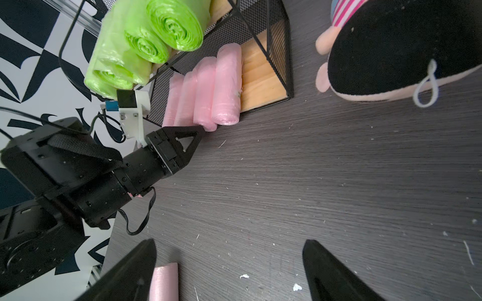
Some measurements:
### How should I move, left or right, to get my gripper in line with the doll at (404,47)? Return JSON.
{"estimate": "right"}

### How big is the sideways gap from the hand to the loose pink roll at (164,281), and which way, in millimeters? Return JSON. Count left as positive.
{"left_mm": 121}

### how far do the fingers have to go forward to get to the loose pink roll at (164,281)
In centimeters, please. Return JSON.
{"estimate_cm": 10.7}

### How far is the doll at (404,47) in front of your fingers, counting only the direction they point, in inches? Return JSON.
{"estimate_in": 3.5}

